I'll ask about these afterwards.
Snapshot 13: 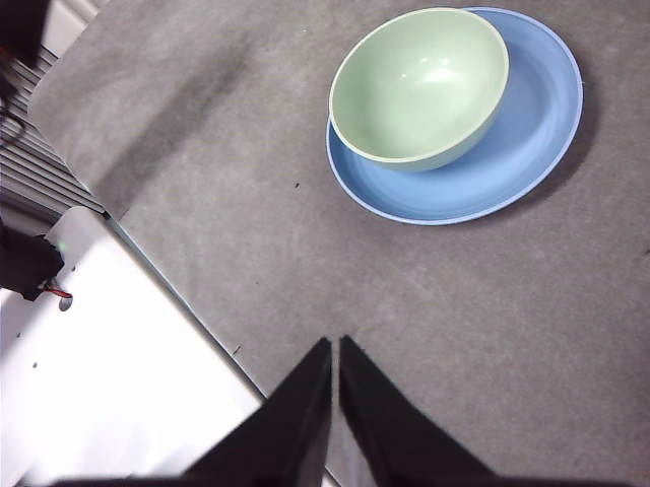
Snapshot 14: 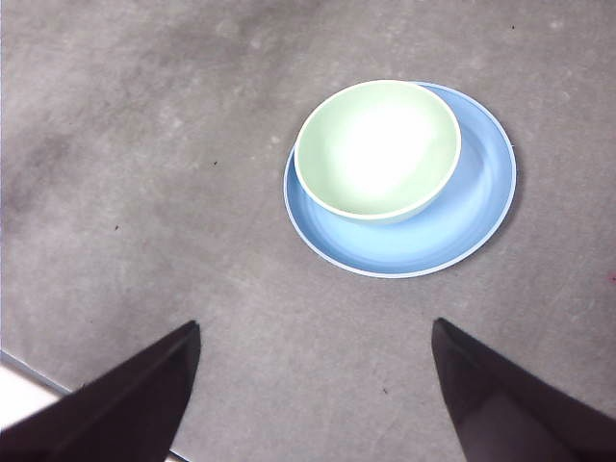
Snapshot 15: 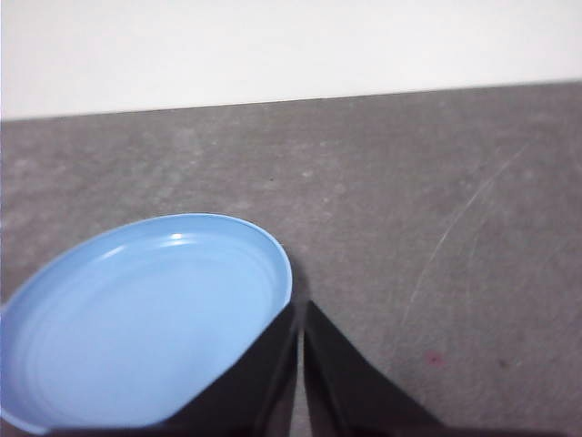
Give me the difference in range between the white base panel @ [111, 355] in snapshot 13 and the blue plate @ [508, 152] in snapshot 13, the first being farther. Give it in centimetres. about 8.0 centimeters
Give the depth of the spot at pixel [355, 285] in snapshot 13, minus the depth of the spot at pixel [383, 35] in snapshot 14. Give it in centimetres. -12.3 centimeters
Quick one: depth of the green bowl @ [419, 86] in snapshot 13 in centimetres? about 40.8 centimeters
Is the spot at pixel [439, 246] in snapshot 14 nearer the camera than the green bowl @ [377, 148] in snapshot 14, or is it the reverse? the spot at pixel [439, 246] in snapshot 14
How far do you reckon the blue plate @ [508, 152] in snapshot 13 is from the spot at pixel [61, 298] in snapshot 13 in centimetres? about 46.7 centimeters
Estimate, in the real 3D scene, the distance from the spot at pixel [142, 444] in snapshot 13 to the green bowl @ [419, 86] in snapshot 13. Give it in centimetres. about 39.2 centimeters
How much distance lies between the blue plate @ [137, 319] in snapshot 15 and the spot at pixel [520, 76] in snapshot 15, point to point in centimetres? about 67.0 centimeters
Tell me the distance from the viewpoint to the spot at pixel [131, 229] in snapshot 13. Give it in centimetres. about 48.9 centimeters
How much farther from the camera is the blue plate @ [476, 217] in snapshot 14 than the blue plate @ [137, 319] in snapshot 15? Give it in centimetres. 7.3 centimeters
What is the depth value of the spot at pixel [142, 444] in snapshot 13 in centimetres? about 39.2 centimeters
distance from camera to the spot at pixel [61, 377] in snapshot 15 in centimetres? about 25.9 centimeters
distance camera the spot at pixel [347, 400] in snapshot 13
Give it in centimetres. about 9.9 centimeters
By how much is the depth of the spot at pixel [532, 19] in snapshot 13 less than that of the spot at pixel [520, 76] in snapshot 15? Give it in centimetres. 30.0 centimeters
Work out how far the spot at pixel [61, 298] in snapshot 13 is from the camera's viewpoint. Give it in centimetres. about 49.3 centimeters
